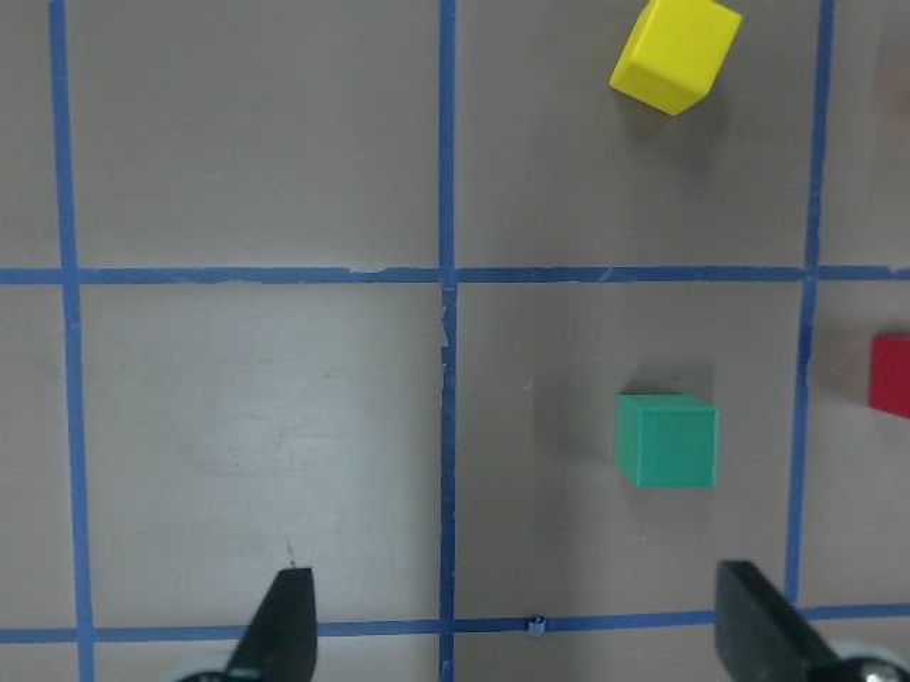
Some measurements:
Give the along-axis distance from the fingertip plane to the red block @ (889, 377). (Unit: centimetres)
about 27.1 centimetres
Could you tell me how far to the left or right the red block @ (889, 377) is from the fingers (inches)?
right: 10.6 inches
